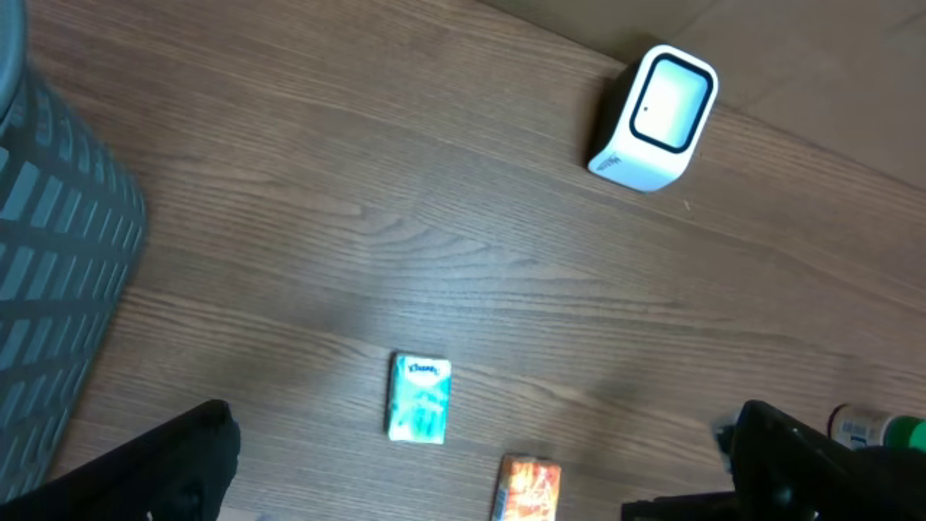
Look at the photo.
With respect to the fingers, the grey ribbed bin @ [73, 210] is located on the left.
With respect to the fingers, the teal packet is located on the left.
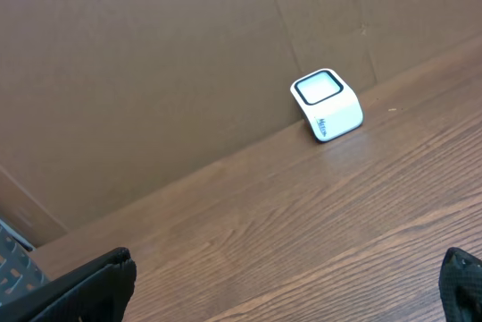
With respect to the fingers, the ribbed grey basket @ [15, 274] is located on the left.
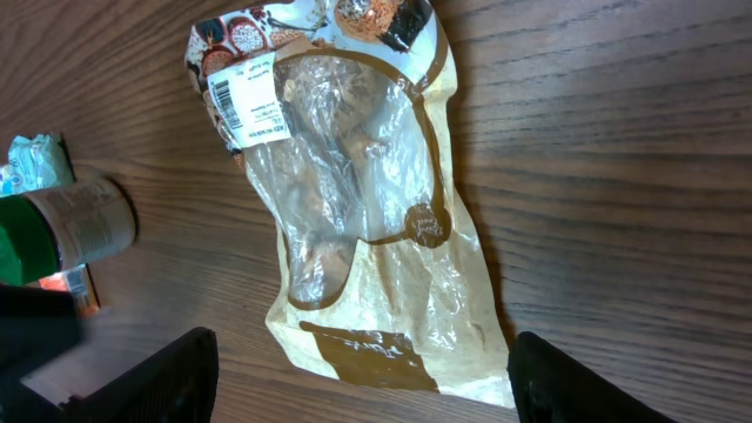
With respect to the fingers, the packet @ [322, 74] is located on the left.
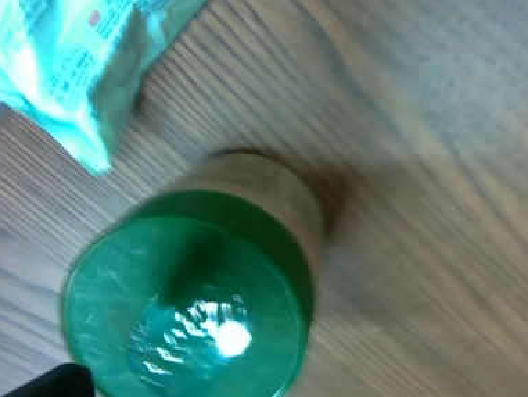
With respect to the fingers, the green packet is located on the left.
